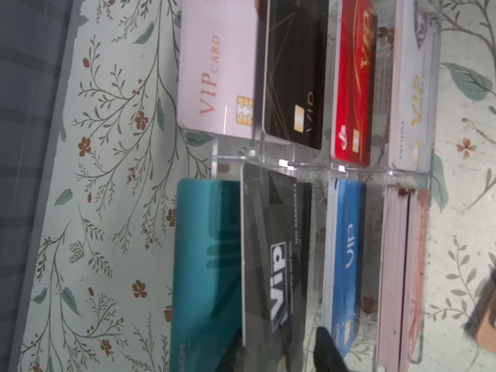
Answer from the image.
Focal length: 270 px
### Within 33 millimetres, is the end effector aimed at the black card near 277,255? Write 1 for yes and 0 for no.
1

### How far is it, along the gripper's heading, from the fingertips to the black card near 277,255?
Approx. 2.4 centimetres.

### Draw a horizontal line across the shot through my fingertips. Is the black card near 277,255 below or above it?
Above.

